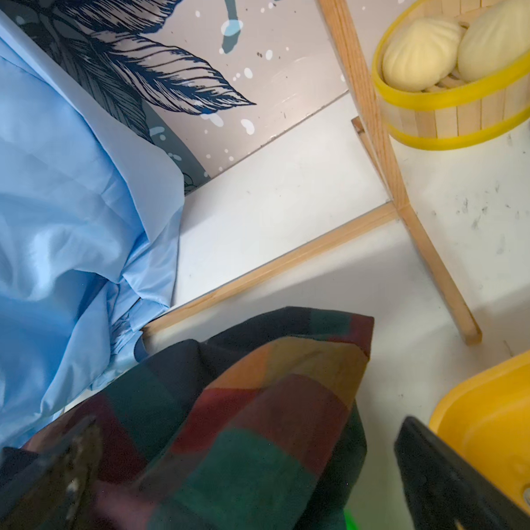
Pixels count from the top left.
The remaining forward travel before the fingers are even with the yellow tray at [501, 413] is 0.081 m.
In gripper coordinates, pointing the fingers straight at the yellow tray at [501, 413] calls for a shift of 0.177 m to the right and 0.094 m down.
